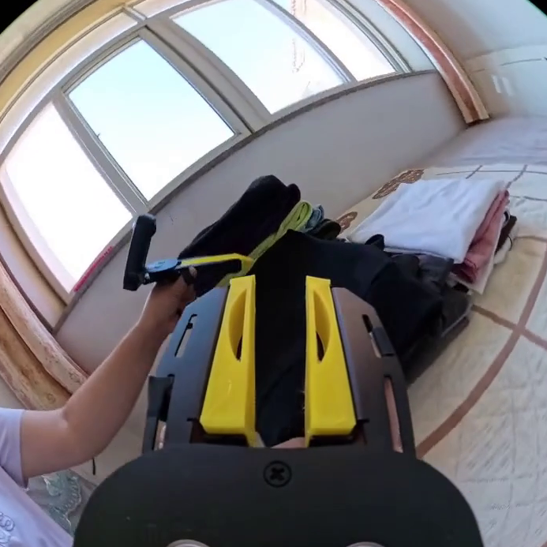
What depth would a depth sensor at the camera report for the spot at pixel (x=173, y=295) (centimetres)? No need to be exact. 34 centimeters
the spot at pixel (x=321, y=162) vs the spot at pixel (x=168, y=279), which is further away the spot at pixel (x=321, y=162)
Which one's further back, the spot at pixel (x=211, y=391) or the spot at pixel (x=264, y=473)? the spot at pixel (x=211, y=391)
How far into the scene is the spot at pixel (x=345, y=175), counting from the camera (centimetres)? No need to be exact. 100 centimeters
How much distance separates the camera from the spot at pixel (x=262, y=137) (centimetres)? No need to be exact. 93 centimeters
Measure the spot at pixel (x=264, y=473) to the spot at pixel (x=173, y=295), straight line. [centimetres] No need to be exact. 34 centimeters
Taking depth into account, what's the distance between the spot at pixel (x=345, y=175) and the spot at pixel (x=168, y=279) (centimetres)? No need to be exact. 96 centimeters
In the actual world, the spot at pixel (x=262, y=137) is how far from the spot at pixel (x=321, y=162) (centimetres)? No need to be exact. 29 centimeters
